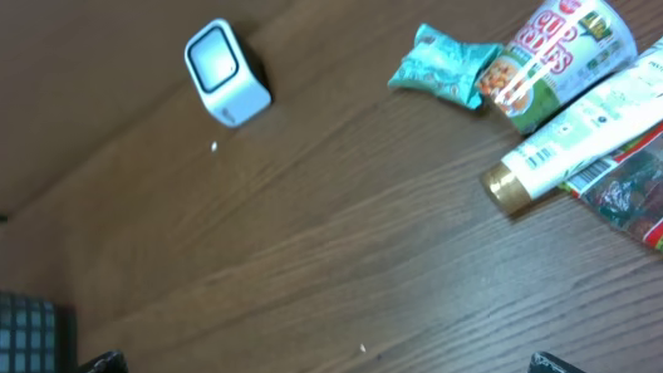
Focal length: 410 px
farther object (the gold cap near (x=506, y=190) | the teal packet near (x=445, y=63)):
teal packet
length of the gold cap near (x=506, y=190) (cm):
4.6
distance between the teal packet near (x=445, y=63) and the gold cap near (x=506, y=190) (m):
0.161
